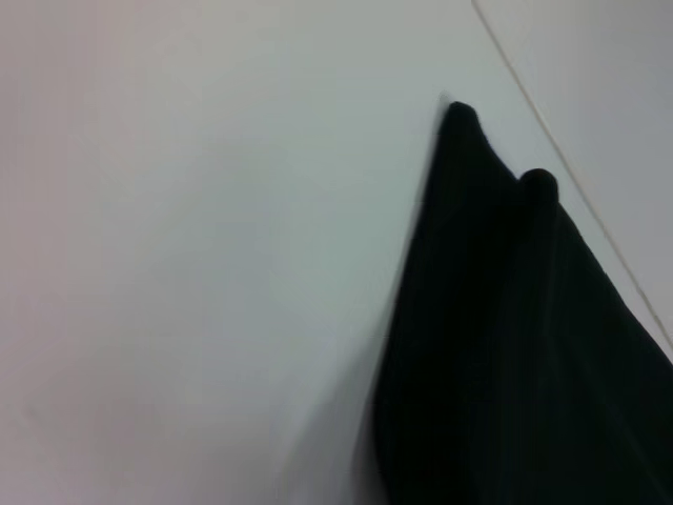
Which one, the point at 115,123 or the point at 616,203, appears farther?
the point at 616,203

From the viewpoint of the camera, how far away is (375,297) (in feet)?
0.716

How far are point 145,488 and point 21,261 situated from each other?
0.057 metres

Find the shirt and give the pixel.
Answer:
[504, 346]

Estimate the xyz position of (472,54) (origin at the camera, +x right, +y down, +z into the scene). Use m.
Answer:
(0.066, -0.093, 0.297)

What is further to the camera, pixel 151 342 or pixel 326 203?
pixel 326 203

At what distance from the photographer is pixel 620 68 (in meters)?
0.475

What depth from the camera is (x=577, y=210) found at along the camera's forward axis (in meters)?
0.359

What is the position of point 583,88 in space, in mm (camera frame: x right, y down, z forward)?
(156, -103, 397)

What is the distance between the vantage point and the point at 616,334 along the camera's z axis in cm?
33.9

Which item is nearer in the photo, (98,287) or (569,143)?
(98,287)

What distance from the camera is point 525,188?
11.02 inches

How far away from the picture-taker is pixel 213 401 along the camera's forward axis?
0.534 ft

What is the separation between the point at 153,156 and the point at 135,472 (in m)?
0.075

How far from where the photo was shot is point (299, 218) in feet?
0.644

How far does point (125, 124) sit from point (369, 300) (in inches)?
3.86

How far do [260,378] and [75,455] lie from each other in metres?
0.054

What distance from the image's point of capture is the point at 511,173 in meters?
0.287
